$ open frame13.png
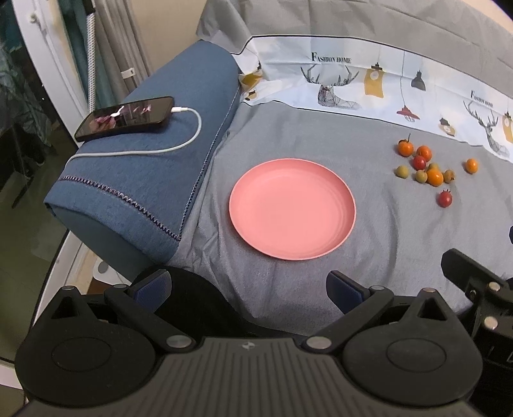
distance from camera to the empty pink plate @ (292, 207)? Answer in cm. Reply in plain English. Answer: The depth is 38.4 cm.
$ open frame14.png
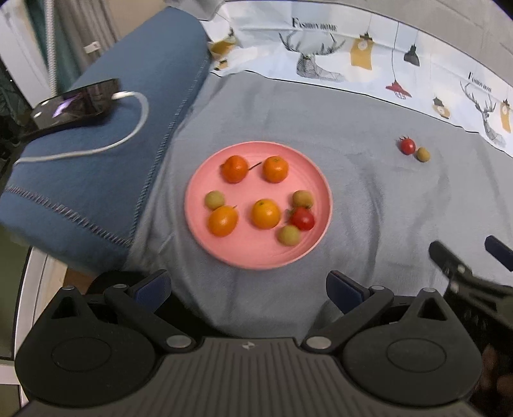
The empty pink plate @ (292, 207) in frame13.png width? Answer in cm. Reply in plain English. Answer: I'd put it at 20.1 cm.
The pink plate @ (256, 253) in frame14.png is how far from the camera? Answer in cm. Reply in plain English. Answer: Looks like 30.5 cm.
